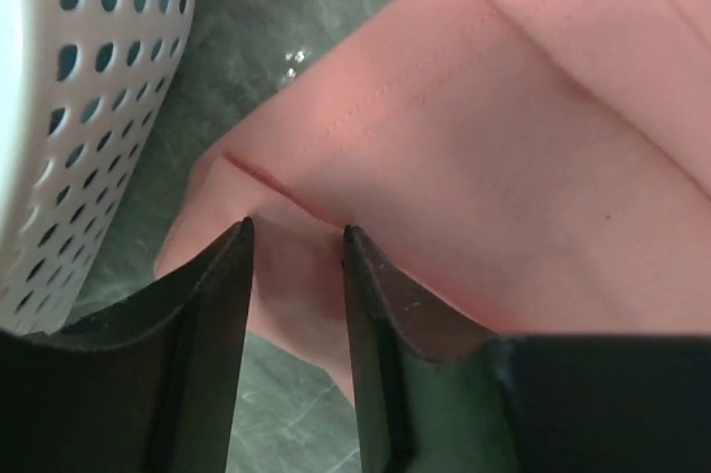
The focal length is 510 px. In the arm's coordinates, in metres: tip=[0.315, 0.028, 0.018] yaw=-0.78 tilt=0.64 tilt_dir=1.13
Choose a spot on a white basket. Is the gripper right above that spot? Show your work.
White basket: pixel (73, 64)
Where the gripper would land: (304, 226)
Gap right in the image ≈ -0.024 m
Gap up in the image ≈ 0.052 m
Image right, in the arm's axes = (cos(yaw), sin(yaw)) = (cos(-0.78), sin(-0.78)) = (0.711, -0.703)
Image up, in the arm's axes = (-sin(yaw), cos(yaw)) = (0.703, 0.711)
Move = gap right × image right + gap up × image up = -0.024 × (0.711, -0.703) + 0.052 × (0.703, 0.711) = (0.019, 0.054) m
New position = tip + move = (0.315, 0.028) + (0.019, 0.054) = (0.334, 0.082) m
Length of the move = √(0.019² + 0.054²) = 0.057 m
Lined up (within 0.02 m)? 0.057 ≥ 0.02, so no
